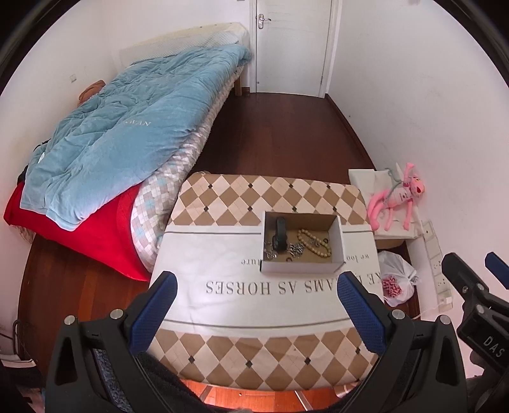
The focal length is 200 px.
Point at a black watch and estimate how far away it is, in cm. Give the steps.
Pixel: (280, 237)
Edges: (279, 216), (279, 252)
Size in the image = 252 - 216 = 36 px
Physical size: about 8.3 cm
Depth = focal length * physical size / size in the image = 200 * 8.3 / 36 = 46.1 cm
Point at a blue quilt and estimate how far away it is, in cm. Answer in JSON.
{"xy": [127, 137], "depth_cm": 46.7}
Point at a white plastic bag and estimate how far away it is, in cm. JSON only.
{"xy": [396, 280], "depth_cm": 66.1}
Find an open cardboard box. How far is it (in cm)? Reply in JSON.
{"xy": [302, 266], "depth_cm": 38.9}
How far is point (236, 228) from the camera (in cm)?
49.7
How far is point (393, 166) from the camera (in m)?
0.976
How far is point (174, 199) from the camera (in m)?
0.589
